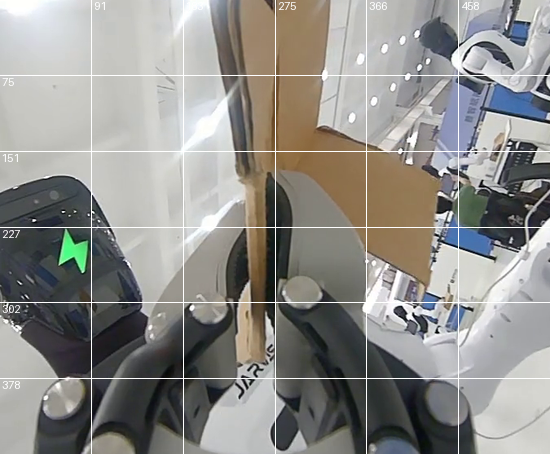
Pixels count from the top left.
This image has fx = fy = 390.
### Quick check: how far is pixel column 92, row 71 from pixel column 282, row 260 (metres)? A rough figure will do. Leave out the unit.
4.9

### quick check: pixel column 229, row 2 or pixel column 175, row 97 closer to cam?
pixel column 229, row 2

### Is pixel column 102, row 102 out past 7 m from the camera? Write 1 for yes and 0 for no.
0

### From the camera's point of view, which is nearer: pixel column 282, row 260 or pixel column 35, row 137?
pixel column 282, row 260

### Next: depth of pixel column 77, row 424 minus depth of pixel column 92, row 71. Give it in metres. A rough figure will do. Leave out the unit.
-4.2

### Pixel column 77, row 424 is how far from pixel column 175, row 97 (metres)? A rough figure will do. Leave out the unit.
5.2

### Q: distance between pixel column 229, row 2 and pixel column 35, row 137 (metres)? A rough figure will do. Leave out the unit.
4.8

